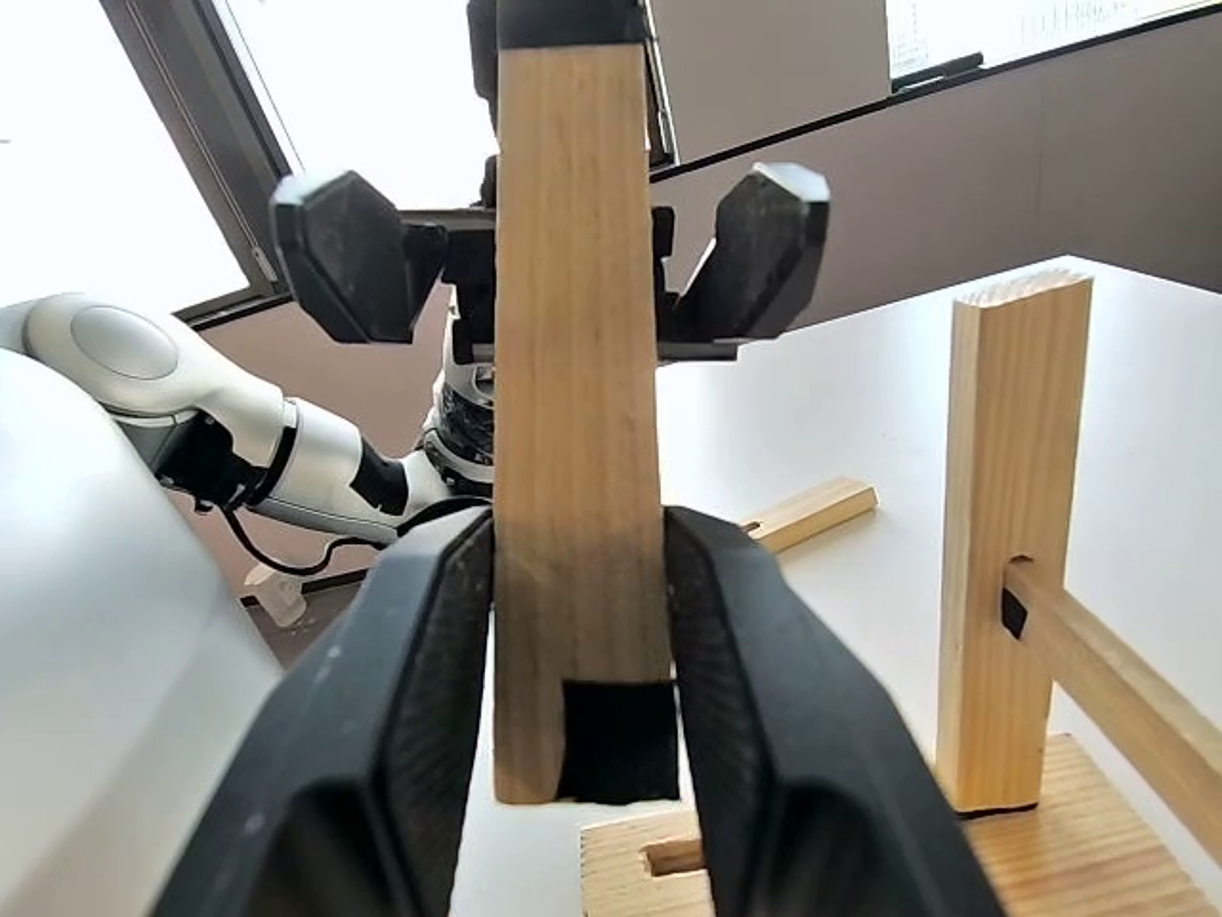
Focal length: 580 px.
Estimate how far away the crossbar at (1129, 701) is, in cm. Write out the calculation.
Physical span ≈ 2.5 cm
Edge pixels: (1099, 729), (1160, 674)
Span in pixels = sqrt((1160 - 1099)^2 + (729 - 674)^2) = 82 px
Depth = focal length * physical span / span in pixels = 580 * 2.5 / 82 = 17.7 cm
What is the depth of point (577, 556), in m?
0.10
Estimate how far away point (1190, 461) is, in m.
0.40
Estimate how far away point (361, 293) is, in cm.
13.6
